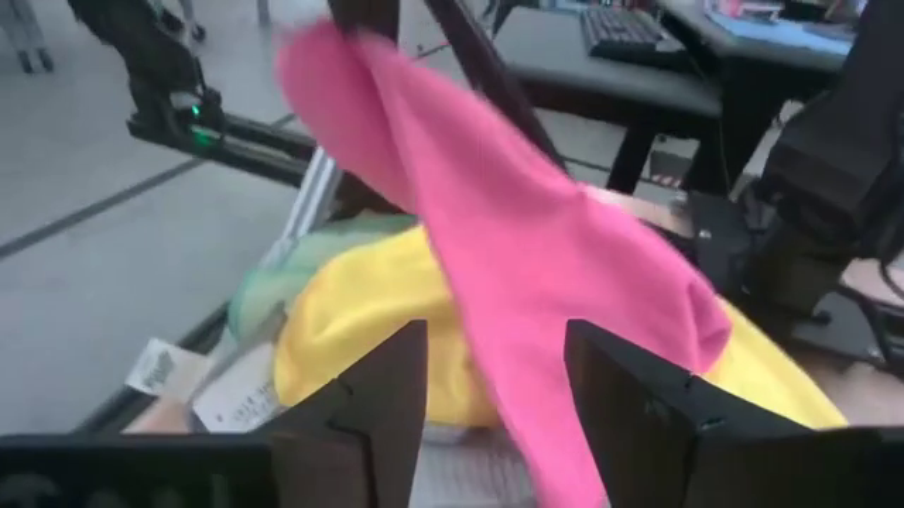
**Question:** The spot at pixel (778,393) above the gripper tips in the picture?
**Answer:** nope

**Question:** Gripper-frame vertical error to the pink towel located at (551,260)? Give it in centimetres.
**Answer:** down by 2.9 centimetres

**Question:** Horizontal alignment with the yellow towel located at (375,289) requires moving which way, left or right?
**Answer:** left

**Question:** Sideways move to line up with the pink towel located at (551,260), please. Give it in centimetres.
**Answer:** right by 4.0 centimetres

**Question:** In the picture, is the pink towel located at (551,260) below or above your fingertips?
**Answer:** above

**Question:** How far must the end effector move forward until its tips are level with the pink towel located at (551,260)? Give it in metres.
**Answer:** 0.124 metres

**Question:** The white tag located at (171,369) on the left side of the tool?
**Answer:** yep

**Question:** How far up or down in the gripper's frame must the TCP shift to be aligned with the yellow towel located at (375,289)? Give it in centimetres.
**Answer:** down by 6.6 centimetres

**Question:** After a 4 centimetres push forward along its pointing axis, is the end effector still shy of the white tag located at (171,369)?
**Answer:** yep

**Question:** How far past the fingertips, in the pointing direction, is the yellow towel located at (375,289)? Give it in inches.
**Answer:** 6.6 inches

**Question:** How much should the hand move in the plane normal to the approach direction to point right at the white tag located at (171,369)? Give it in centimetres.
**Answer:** left by 14.8 centimetres, down by 7.4 centimetres

